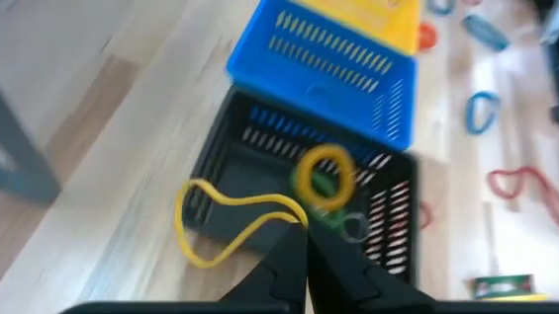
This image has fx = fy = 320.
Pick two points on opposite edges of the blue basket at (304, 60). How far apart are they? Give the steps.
Actual size ≈ 15.1 cm
Opposite edges: (242, 34), (413, 103)
Size in the image = √((413 - 242)² + (103 - 34)²) = 184 px
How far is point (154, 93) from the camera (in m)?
0.27
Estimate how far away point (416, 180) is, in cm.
24.1
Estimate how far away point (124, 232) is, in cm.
21.8
